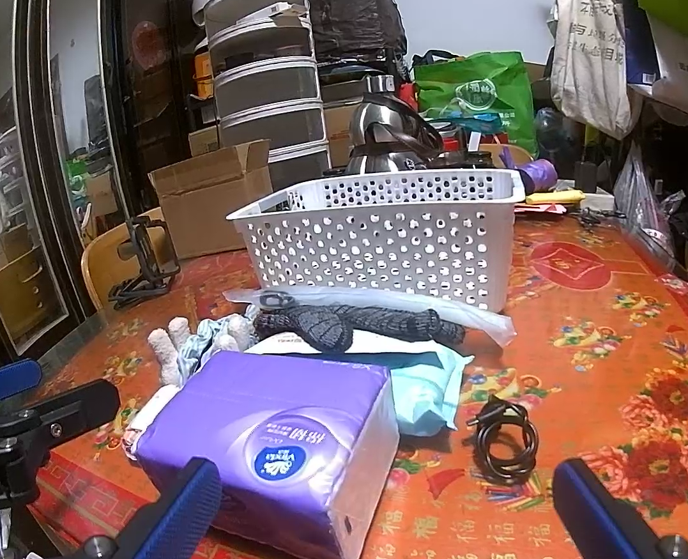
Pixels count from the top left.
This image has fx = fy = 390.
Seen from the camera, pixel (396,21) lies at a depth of 45.3 inches.
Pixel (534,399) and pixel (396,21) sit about 52.8 inches from each other.
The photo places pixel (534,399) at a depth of 10.1 inches.
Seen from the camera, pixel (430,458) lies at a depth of 9.0 inches.
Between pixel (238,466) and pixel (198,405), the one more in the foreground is pixel (238,466).
